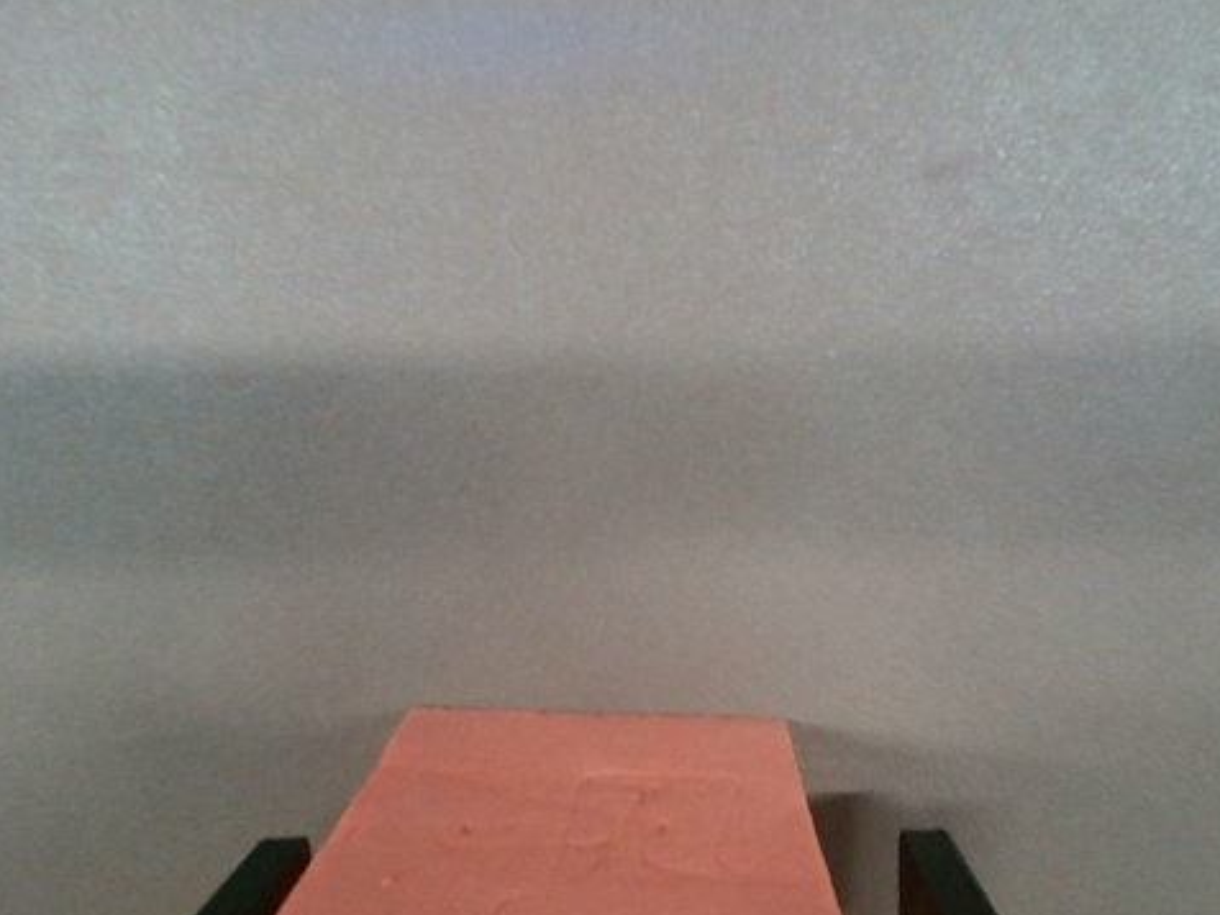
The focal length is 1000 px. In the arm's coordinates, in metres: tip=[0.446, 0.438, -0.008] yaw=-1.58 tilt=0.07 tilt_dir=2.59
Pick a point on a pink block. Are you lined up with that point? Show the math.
Pink block: pixel (557, 903)
Spot straight below the gripper: (609, 847)
Offset right in the image ≈ 0.000 m
Offset up in the image ≈ 0.023 m, after correcting for the viewing angle (in raw pixels, the point is below the landing spot)
Image right, in the arm's axes = (cos(yaw), sin(yaw)) = (cos(-1.58), sin(-1.58)) = (-0.009, -1.000)
Image up, in the arm's axes = (-sin(yaw), cos(yaw)) = (1.000, -0.009)
Move = offset right × image right + offset up × image up = 0.000 × (-0.009, -1.000) + 0.023 × (1.000, -0.009) = (0.023, 0.000) m
Goal = tip + move = (0.446, 0.438) + (0.023, 0.000) = (0.469, 0.438) m
Distance to move = √(0.023² + 0.000²) = 0.023 m
Lined up (within 0.02 m)? 0.023 ≥ 0.02, so no
